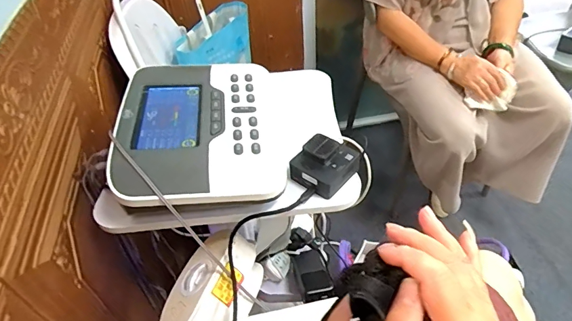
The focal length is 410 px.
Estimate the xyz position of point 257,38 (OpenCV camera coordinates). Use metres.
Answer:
(-0.096, -0.415, 1.386)

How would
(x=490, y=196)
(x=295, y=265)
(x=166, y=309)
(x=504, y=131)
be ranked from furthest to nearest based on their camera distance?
(x=490, y=196), (x=504, y=131), (x=295, y=265), (x=166, y=309)

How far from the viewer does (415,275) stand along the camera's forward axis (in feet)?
0.805

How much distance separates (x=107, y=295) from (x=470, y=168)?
97.9 centimetres

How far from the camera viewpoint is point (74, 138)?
636 mm

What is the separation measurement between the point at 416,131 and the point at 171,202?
0.773 metres

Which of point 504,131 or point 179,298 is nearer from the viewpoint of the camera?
point 179,298

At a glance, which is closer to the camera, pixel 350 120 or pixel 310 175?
pixel 310 175

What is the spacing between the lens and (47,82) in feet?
1.940

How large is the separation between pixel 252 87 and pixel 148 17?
0.568 metres

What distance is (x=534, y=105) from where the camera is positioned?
0.992 metres

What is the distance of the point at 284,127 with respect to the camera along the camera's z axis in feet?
1.994

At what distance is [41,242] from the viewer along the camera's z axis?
477 millimetres

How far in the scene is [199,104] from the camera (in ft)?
2.064

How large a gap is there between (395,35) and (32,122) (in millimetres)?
847

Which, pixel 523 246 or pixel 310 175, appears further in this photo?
pixel 523 246

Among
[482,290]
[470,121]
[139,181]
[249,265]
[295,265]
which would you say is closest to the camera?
[482,290]

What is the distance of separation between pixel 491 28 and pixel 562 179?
2.277 feet

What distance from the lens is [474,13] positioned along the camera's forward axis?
3.399ft

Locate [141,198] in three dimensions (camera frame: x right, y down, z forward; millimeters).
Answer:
(-177, 47, 500)

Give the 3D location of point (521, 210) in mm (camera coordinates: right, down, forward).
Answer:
(777, 164, 1341)

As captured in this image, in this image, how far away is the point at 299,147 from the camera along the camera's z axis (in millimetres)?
593

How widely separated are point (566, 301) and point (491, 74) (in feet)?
2.230
